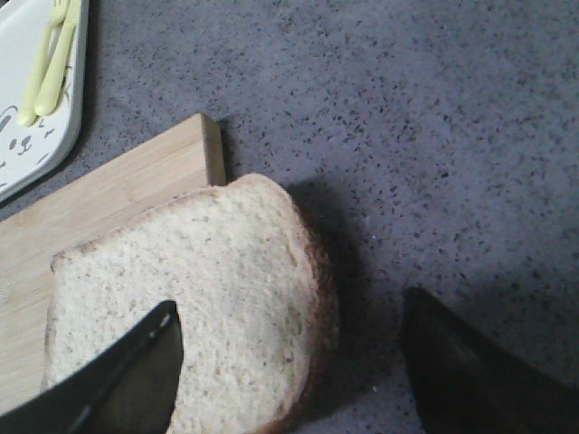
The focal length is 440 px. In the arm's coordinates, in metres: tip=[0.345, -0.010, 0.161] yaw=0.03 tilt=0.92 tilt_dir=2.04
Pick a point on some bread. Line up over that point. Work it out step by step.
Bread: at (232, 252)
Where the gripper would land: (378, 354)
Offset right in the image: about -0.043 m
Offset up in the image: about 0.037 m
Image right, in the arm's axes = (cos(yaw), sin(yaw)) = (cos(0.03), sin(0.03)) = (1.000, 0.030)
Image up, in the arm's axes = (-sin(yaw), cos(yaw)) = (-0.030, 1.000)
Move = offset right * image right + offset up * image up = -0.043 * (1.000, 0.030) + 0.037 * (-0.030, 1.000) = (-0.044, 0.036) m
New position = tip + move = (0.345, -0.010) + (-0.044, 0.036) = (0.301, 0.026) m
Distance to move = sqrt((-0.044)^2 + 0.036^2) = 0.057 m
Lined up to begin with (within 0.02 m)? 0.057 >= 0.02, so no
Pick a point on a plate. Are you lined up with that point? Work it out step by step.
Plate: at (33, 149)
Where the gripper would land: (378, 354)
Offset right in the image: about -0.258 m
Offset up in the image: about 0.170 m
Image right, in the arm's axes = (cos(yaw), sin(yaw)) = (cos(0.03), sin(0.03)) = (1.000, 0.030)
Image up, in the arm's axes = (-sin(yaw), cos(yaw)) = (-0.030, 1.000)
Move = offset right * image right + offset up * image up = -0.258 * (1.000, 0.030) + 0.170 * (-0.030, 1.000) = (-0.263, 0.162) m
New position = tip + move = (0.345, -0.010) + (-0.263, 0.162) = (0.082, 0.152) m
Distance to move = sqrt((-0.263)^2 + 0.162^2) = 0.309 m
Lined up (within 0.02 m)? 0.309 >= 0.02, so no
